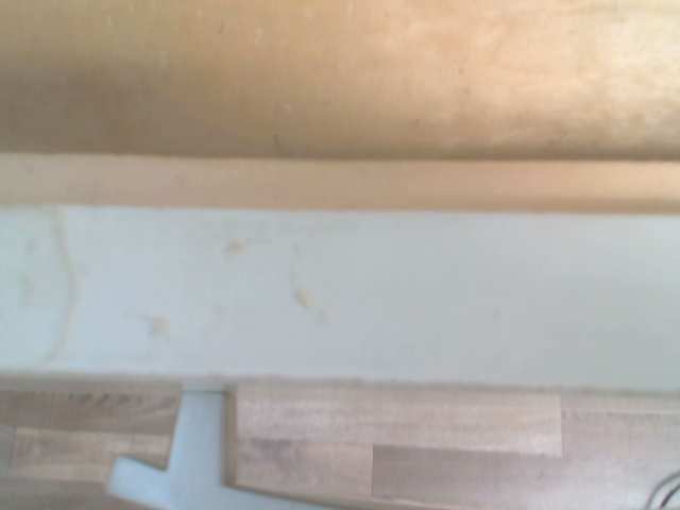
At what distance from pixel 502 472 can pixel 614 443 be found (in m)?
0.154

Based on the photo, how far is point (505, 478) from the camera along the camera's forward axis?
0.858 m

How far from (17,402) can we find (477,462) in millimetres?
640

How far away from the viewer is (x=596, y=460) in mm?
858

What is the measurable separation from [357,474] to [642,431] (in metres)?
0.383

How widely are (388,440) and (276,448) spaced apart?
152 millimetres

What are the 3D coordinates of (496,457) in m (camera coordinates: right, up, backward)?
(0.208, -0.266, -0.865)

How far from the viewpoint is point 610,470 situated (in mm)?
854

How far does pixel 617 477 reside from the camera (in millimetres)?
852

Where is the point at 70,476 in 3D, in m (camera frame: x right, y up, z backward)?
(-0.367, -0.297, -0.884)

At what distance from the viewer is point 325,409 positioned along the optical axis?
0.888 meters

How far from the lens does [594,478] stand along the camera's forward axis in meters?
0.853

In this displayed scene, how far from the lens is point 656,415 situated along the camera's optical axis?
0.867m

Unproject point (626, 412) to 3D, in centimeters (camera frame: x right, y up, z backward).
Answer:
(38.2, -20.7, -86.9)

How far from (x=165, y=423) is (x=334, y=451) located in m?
0.236

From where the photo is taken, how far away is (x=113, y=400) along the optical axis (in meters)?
0.903

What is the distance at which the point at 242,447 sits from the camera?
0.881 metres

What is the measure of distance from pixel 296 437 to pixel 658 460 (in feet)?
1.570
